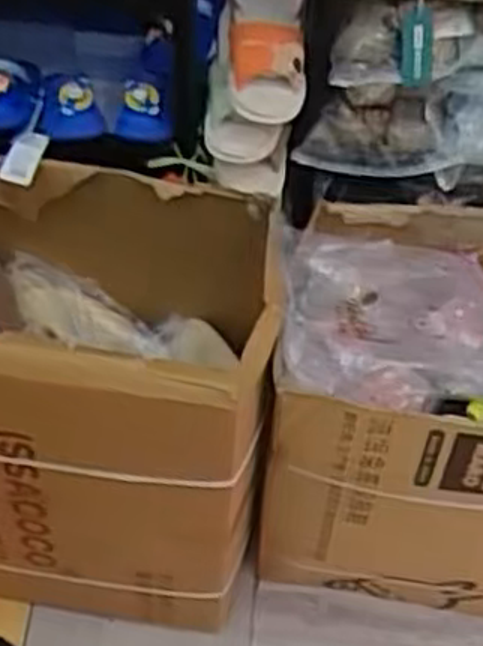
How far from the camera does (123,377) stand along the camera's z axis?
122.6cm

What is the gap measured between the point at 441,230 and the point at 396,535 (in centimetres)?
51.0

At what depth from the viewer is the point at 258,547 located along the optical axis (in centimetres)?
164.3

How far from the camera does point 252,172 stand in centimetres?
148.0

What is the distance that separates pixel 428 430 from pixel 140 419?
399 mm

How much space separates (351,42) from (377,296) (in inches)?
14.07

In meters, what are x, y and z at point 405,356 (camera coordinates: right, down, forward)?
(0.238, 0.052, 1.387)

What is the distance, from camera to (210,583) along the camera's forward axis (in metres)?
1.556

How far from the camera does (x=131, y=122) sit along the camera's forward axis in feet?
4.949

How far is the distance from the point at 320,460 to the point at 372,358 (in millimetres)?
174

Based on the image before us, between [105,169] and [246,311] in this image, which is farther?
[246,311]

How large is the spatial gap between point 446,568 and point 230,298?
0.590 meters

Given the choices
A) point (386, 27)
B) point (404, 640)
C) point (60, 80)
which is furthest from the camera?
point (404, 640)

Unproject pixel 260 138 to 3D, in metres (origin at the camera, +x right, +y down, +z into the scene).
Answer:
(0.026, -0.260, 1.433)

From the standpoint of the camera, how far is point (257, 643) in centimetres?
170.2

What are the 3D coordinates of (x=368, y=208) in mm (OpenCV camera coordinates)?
(209, -183, 1619)

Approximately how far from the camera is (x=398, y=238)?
1608mm

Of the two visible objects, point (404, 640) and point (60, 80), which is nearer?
point (60, 80)

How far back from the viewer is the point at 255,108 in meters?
1.404

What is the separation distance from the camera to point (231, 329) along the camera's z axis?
1678 millimetres

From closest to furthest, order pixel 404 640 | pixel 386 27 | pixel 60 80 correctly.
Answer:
pixel 386 27 < pixel 60 80 < pixel 404 640

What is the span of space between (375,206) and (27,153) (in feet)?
1.868
